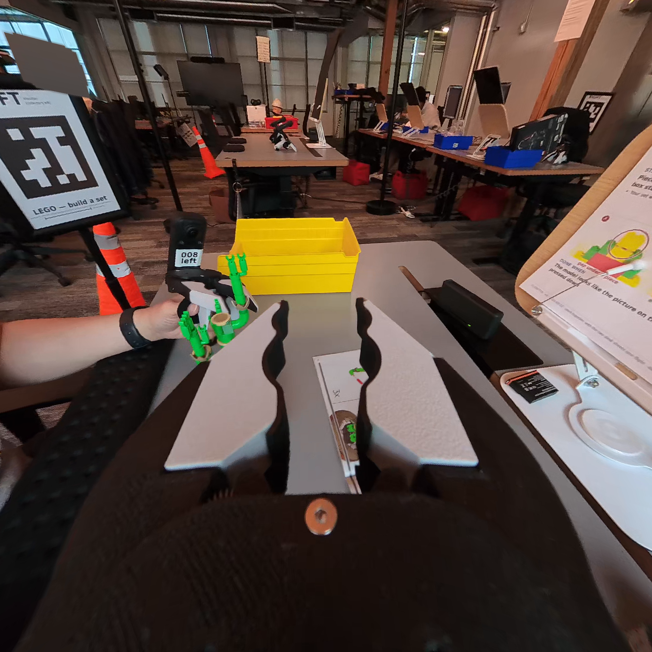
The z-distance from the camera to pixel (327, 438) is thirty-five centimetres.
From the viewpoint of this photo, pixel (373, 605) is four centimetres away.
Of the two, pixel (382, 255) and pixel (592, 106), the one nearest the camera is pixel (382, 255).
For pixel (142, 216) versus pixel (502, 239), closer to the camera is pixel (502, 239).
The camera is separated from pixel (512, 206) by three hundred eleven centimetres.
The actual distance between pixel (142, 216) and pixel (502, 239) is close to three hundred ninety centimetres.
